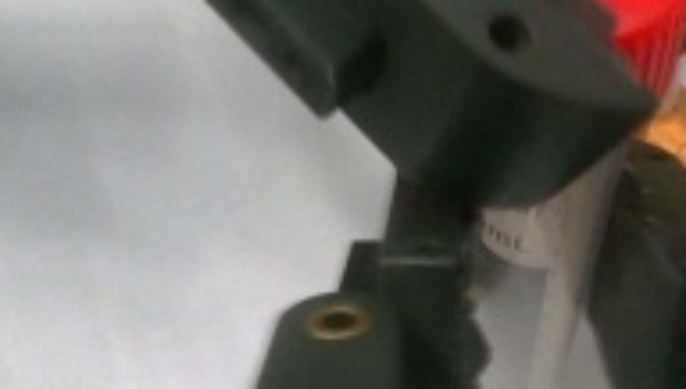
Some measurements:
The vector from the surface at (x=323, y=183) to the surface at (x=87, y=283) has a length of 7.9cm.
Of the surface at (x=376, y=76) and the surface at (x=87, y=283), the camera is farther from the surface at (x=87, y=283).
The estimated depth of the surface at (x=73, y=251) from the camera is 26.1cm.
